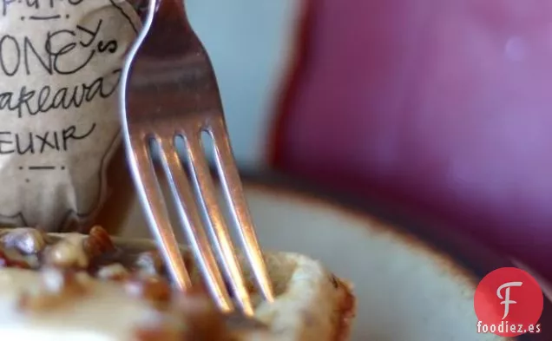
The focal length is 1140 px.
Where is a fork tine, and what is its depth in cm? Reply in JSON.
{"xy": [217, 220], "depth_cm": 26.4}
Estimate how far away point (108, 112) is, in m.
0.277
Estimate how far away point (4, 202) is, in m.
0.274
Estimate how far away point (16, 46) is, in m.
0.258
